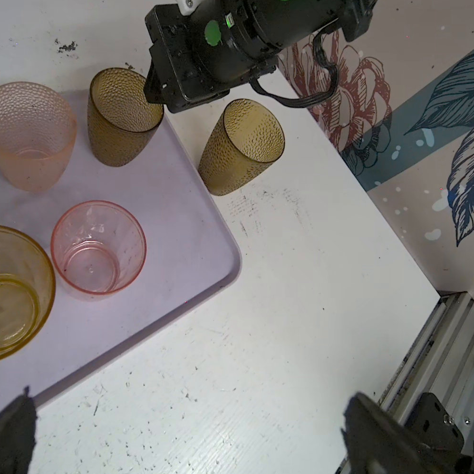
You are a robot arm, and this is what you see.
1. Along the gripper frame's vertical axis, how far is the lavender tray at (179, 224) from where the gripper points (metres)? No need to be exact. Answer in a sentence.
It's 0.08 m down.
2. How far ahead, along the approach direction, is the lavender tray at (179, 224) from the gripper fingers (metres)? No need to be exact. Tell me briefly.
Around 0.28 m forward.
